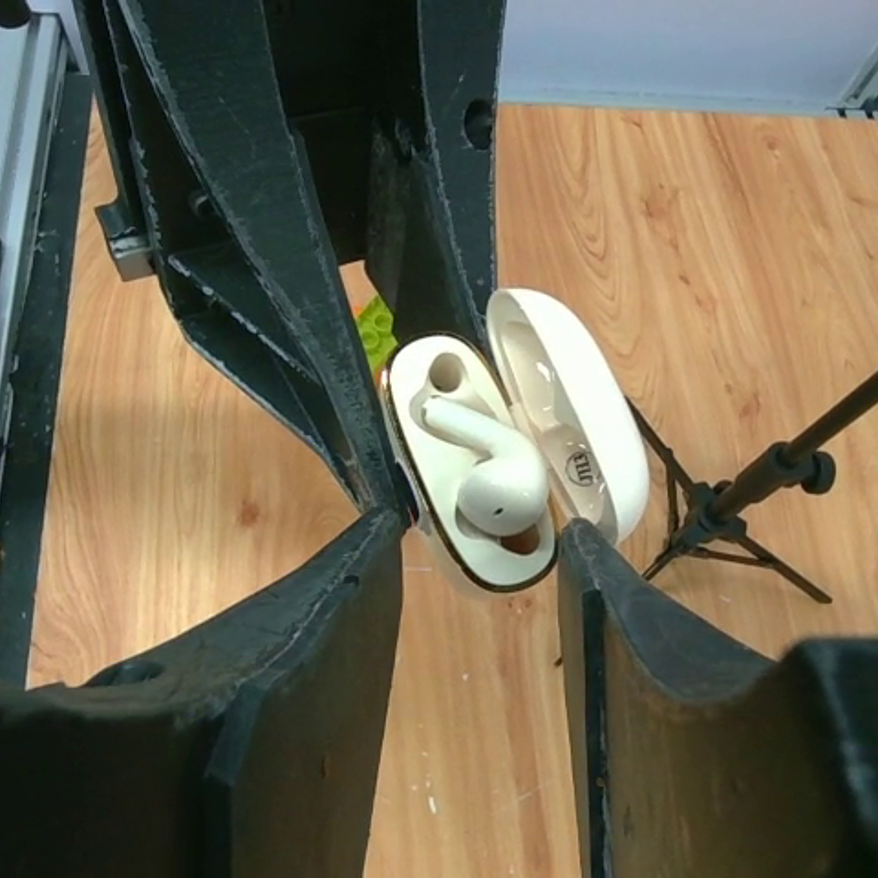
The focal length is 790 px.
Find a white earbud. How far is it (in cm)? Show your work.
Pixel: (503, 492)
Edges: (469, 408), (520, 533)
Apparent size = √((520 − 469)² + (533 − 408)²) = 135 px
Real size ≈ 2.5 cm
Distance from the camera = focal length × real size / apparent size = 790 × 2.5 / 135 = 14.6 cm
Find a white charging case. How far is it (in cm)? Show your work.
Pixel: (553, 394)
Edges: (412, 487), (617, 387)
Apparent size = √((617 − 412)² + (487 − 387)²) = 228 px
Real size ≈ 4.2 cm
Distance from the camera = focal length × real size / apparent size = 790 × 4.2 / 228 = 14.6 cm
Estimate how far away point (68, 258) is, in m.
0.534
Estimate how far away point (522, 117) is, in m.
0.651
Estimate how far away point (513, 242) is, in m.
0.596
